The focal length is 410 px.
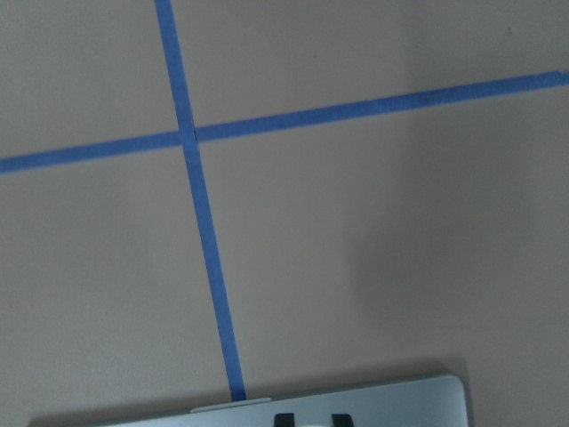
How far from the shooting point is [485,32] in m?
0.23

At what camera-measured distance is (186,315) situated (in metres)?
0.25

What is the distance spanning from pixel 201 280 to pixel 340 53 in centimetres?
15.4

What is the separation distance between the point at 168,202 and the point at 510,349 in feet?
0.74

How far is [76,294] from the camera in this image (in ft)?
0.81

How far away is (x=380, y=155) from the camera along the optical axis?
0.24 meters

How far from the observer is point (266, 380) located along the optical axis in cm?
25.5

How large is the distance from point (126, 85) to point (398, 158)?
16.1 cm

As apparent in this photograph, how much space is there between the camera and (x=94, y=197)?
9.48 inches

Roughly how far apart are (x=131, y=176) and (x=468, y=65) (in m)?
0.20

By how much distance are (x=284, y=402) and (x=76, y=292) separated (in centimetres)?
14.3

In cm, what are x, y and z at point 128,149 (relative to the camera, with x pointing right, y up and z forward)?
(-9.1, 3.8, 23.9)

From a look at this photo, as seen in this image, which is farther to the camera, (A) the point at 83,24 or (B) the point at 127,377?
(B) the point at 127,377

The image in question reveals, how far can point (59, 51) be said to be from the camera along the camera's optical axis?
0.760 feet

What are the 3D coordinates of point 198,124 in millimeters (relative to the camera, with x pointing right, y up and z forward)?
(-50, 53, 239)

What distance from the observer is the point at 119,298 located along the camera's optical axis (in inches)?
9.72

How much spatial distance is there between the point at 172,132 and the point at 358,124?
0.11 metres

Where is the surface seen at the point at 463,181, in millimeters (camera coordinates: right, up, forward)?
(105, 20, 242)

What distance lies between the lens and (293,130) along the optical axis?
0.24m

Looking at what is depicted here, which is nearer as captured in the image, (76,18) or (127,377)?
(76,18)
